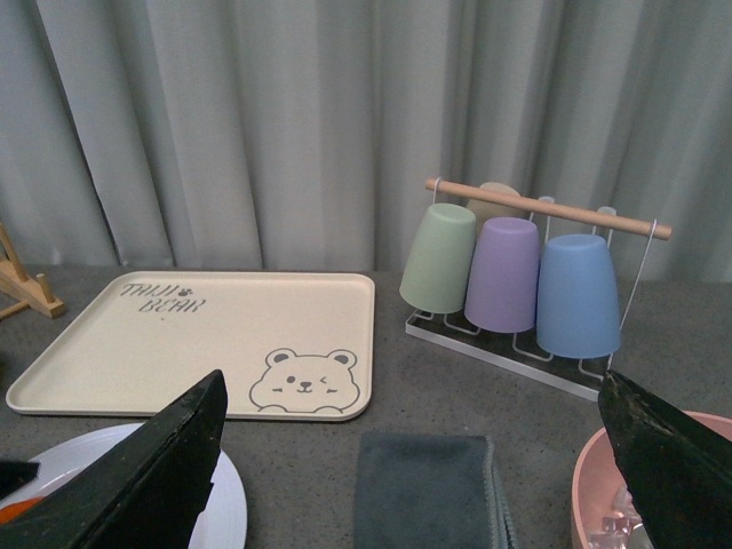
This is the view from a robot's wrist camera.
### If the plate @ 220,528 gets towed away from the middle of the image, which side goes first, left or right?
Left.

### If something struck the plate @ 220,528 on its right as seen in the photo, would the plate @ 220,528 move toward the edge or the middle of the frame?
The edge.

